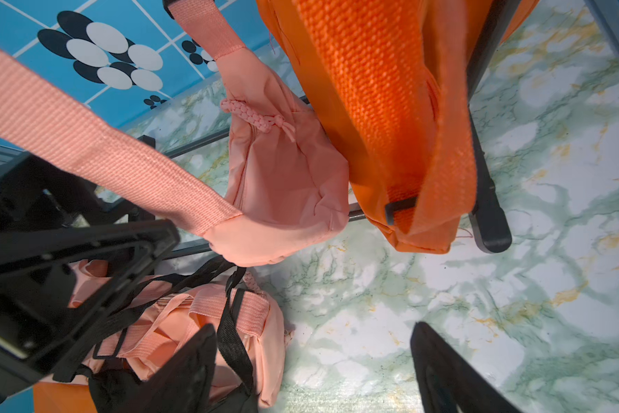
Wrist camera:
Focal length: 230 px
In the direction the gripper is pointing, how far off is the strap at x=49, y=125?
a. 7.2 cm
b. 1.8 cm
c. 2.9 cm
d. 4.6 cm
c
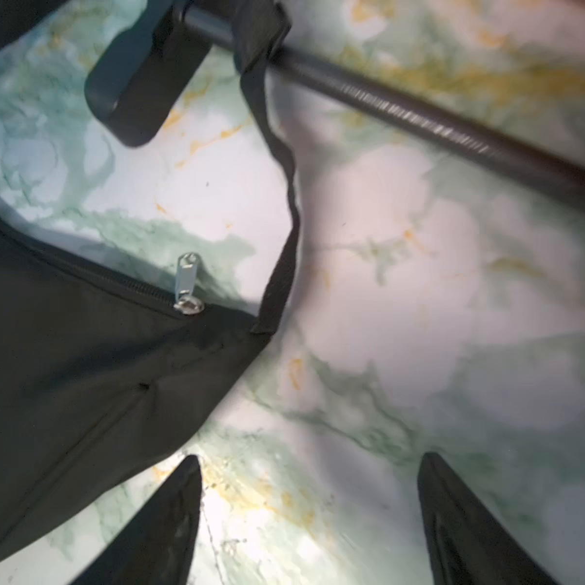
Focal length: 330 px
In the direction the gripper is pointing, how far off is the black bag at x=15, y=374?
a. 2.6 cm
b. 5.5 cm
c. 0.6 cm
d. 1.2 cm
b
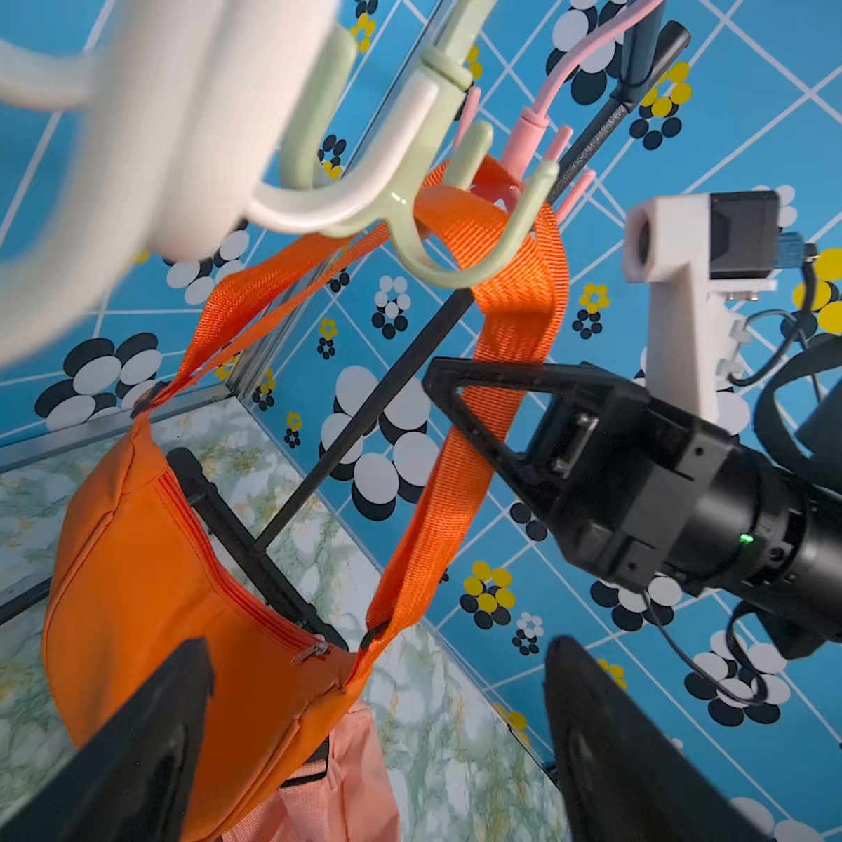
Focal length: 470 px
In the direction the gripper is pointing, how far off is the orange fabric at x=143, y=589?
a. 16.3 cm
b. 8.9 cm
a
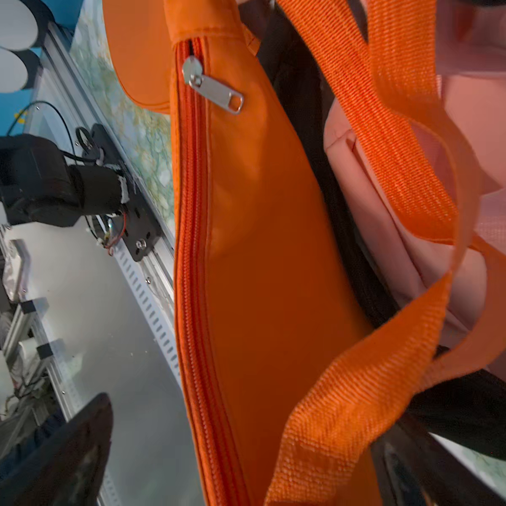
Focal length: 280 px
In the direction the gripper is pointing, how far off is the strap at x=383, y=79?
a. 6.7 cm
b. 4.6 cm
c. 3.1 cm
a
